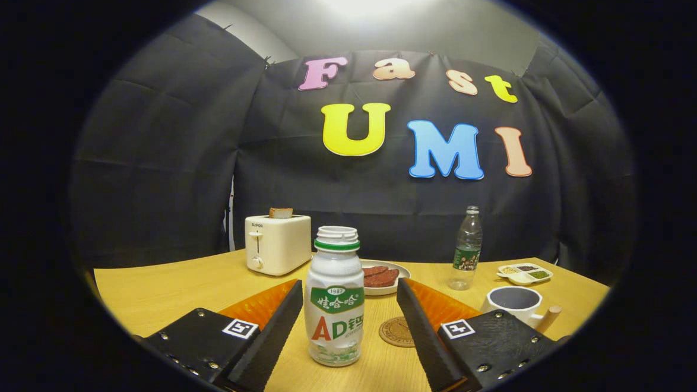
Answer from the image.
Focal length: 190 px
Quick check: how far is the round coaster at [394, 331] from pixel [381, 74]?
Approximately 1210 mm.
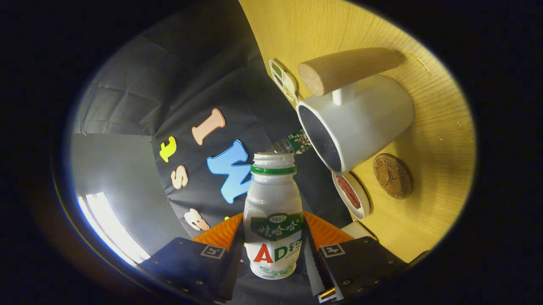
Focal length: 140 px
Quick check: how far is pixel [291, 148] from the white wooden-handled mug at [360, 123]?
Approximately 279 mm.
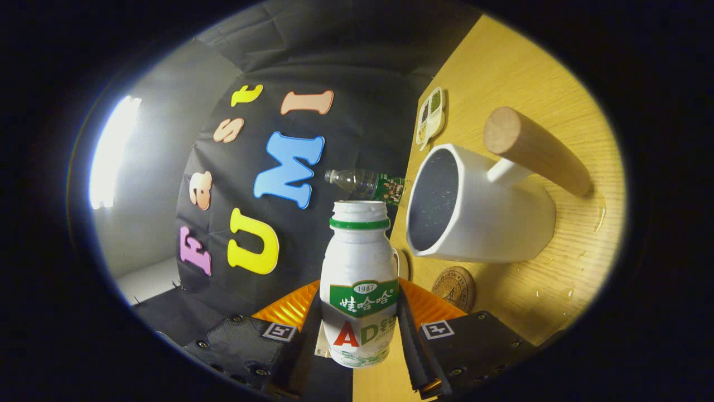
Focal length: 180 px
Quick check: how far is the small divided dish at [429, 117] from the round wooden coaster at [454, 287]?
Approximately 463 mm.
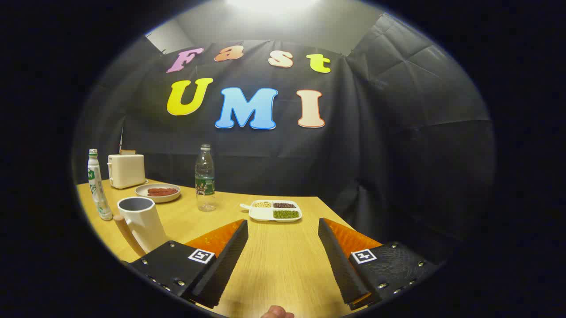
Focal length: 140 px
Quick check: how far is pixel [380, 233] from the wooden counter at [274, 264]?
Approximately 728 mm.
